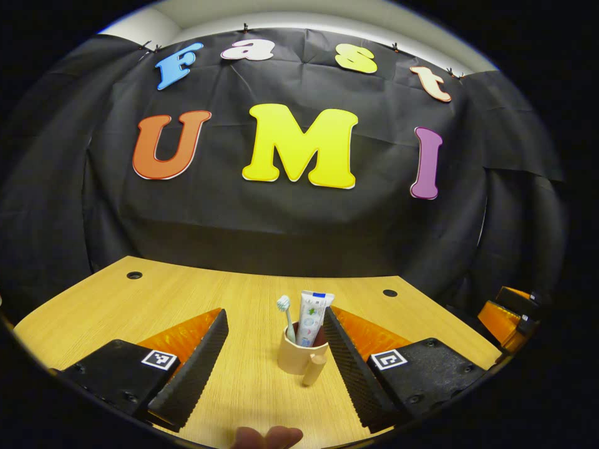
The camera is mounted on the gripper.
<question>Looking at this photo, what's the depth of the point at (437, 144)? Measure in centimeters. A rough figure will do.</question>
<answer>The point at (437, 144) sits about 58 cm away.</answer>
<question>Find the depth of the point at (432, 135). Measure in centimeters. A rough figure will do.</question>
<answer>It's about 57 cm away.</answer>
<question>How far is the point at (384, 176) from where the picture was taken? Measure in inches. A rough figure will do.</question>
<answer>About 24 in from the camera.</answer>
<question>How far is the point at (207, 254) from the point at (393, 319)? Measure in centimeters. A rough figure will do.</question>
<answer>Roughly 59 cm.</answer>
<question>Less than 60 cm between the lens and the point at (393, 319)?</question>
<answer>yep</answer>
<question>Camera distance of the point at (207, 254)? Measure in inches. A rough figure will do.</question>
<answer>Maybe 24 in.</answer>
